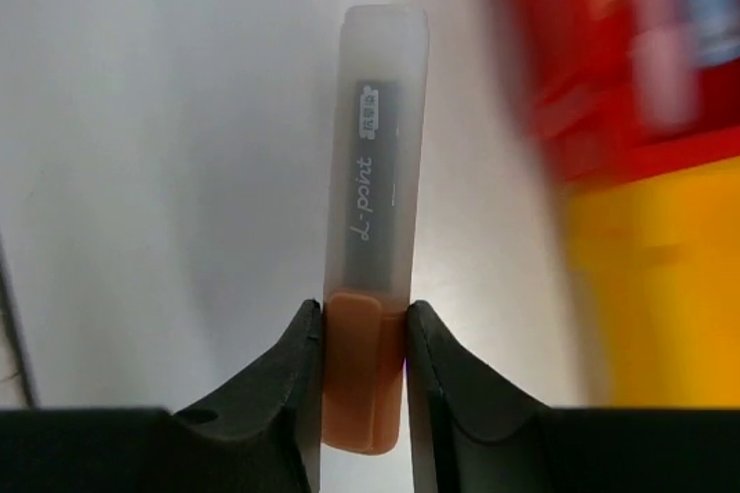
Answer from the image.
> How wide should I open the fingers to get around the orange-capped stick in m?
0.021 m
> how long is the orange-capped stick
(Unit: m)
0.108 m
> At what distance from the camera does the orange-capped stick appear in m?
0.132 m
